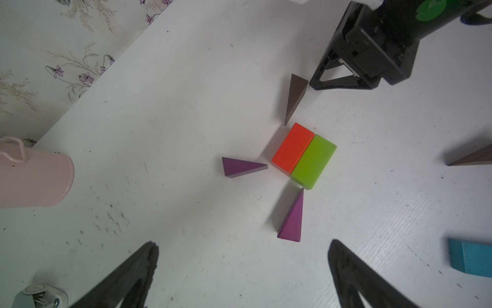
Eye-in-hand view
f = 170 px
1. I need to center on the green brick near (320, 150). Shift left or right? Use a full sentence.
To grasp the green brick near (320, 150), the jaws have to slide right.
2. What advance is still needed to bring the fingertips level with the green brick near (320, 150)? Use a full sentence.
Along the tool axis, the green brick near (320, 150) sits beyond the tool tip by 0.131 m.
